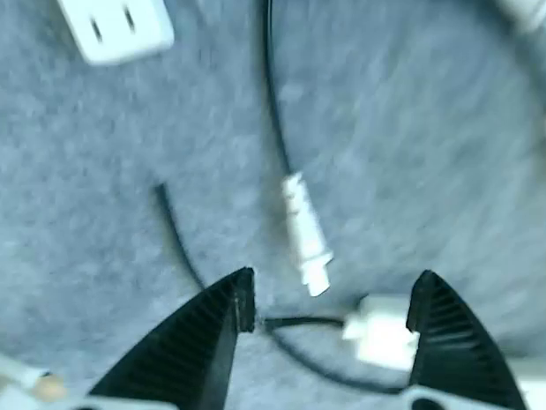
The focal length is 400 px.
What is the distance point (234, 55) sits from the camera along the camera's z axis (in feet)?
0.508

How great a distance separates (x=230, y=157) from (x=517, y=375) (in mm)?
178

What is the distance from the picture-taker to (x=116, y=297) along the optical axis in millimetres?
200

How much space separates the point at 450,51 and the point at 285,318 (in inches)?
5.65

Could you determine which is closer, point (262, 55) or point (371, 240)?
point (262, 55)

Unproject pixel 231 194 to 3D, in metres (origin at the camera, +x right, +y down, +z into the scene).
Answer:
(-0.018, -0.005, 0.178)

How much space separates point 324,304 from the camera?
0.202 metres

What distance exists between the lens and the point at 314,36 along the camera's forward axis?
0.498ft

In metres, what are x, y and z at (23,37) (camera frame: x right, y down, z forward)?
(-0.094, -0.063, 0.152)

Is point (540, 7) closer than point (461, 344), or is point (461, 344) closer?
point (461, 344)

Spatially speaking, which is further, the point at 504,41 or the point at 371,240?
the point at 371,240

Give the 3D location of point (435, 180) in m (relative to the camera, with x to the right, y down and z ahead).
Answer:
(0.072, -0.011, 0.175)

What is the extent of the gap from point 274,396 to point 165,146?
0.499 ft

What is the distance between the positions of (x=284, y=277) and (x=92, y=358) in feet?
0.370

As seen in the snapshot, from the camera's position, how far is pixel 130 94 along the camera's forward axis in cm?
16.1

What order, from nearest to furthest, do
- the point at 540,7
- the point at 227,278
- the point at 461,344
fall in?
the point at 461,344 < the point at 227,278 < the point at 540,7

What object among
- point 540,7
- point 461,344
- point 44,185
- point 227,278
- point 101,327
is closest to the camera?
point 461,344

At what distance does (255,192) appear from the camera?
0.178 m

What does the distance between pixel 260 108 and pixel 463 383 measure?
120 millimetres

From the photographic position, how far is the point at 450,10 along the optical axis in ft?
0.485

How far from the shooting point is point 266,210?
181 millimetres

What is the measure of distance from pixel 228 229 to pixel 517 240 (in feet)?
0.452

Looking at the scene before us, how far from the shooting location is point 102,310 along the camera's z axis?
0.666 feet
